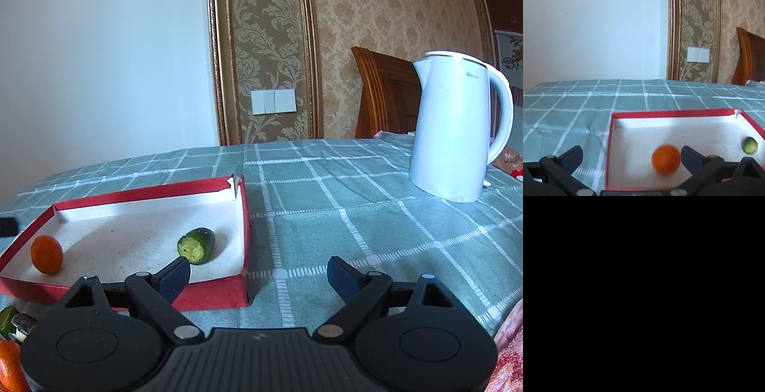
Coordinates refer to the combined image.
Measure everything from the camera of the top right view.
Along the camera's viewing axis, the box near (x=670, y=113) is 0.340 m out.
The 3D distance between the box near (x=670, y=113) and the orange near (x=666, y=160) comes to 0.150 m.
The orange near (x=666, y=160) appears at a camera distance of 0.200 m.
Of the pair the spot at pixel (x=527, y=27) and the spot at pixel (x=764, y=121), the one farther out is the spot at pixel (x=527, y=27).
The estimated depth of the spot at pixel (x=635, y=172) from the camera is 0.217 m.
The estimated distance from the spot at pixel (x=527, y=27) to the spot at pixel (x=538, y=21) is 0.068 m.
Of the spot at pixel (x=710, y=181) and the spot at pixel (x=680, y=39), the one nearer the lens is the spot at pixel (x=710, y=181).
